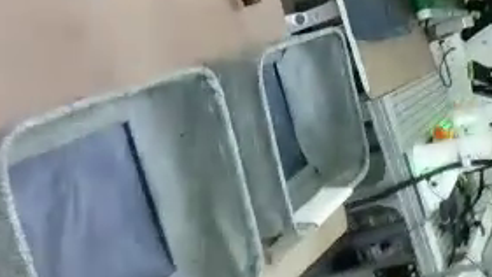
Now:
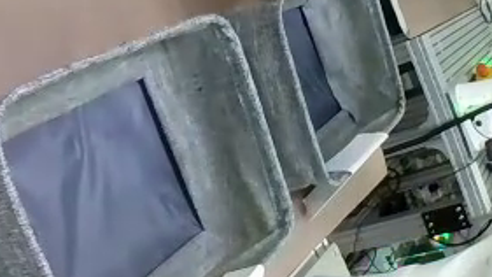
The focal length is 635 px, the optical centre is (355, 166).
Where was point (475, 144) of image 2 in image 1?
[429, 204]
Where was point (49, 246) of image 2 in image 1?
[40, 274]
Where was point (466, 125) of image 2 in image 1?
[422, 185]
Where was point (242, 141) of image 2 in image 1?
[219, 188]
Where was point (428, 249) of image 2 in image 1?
out of view
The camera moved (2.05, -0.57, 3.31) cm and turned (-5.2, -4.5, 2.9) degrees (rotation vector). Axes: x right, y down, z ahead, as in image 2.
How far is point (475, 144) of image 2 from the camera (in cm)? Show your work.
Match in image 1: (429, 204)
Lens distortion: small
Corrected for the turn = (429, 204) rotated by (5.2, 4.5, -2.9) degrees = (480, 141)
Parallax in x = 480 − 475 = 5 px, too small to triangulate
Depth by eye ≈ 162.5 cm
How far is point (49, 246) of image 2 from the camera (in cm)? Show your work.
Match in image 1: (40, 274)
Lens distortion: too large to triangulate
Depth by eye ≈ 45.9 cm
